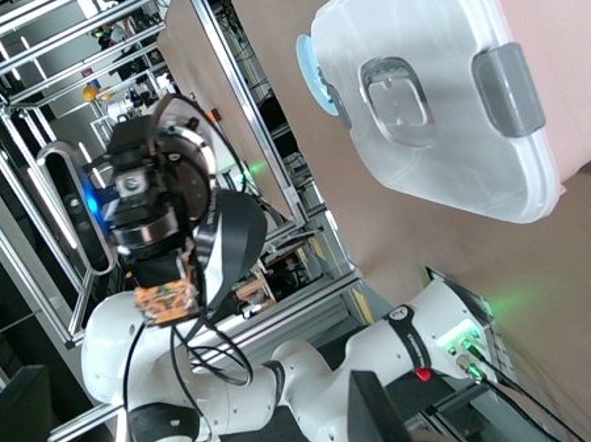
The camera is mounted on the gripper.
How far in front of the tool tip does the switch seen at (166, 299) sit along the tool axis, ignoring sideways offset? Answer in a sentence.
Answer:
Along where the gripper points, the separation between its tips and the switch seen at (166, 299) is 32.9cm.
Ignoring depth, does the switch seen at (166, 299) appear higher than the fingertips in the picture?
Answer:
Yes.
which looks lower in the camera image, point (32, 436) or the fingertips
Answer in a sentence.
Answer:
In the camera image, point (32, 436) appears lower than the fingertips.
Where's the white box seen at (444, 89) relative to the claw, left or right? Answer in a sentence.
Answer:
Relative to the end effector, the white box seen at (444, 89) falls on the right.
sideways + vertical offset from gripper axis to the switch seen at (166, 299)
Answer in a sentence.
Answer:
Aligning the claw with the switch seen at (166, 299) in the tool frame takes 5.6cm left and 8.0cm down.
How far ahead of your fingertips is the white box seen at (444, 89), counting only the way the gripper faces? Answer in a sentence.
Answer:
Measured along the approach axis, the fingertips are short of the white box seen at (444, 89) by 26.7cm.
